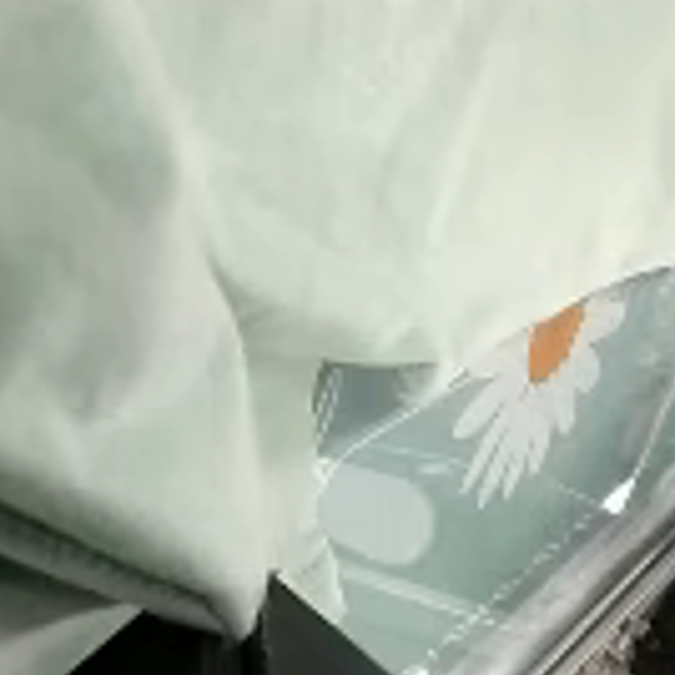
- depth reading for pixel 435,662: 412 mm
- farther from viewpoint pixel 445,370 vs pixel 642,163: Pixel 642,163
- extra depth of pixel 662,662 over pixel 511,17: 334 mm
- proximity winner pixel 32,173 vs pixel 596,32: Pixel 32,173
